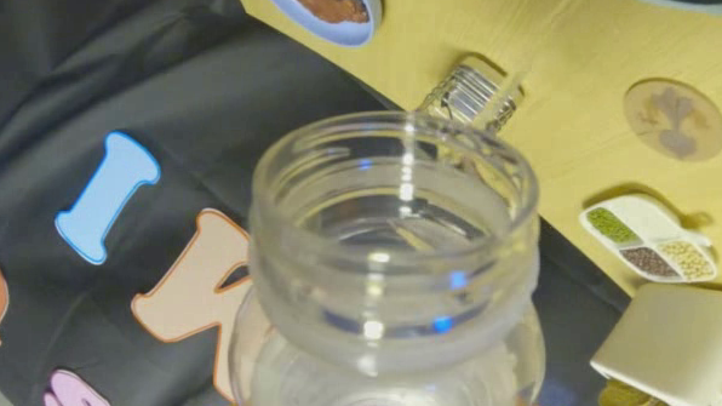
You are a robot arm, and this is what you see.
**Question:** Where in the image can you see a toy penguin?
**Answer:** No toy penguin in view, so I can't say.

**Question:** white box visible? (Y/N)
**Answer:** Y.

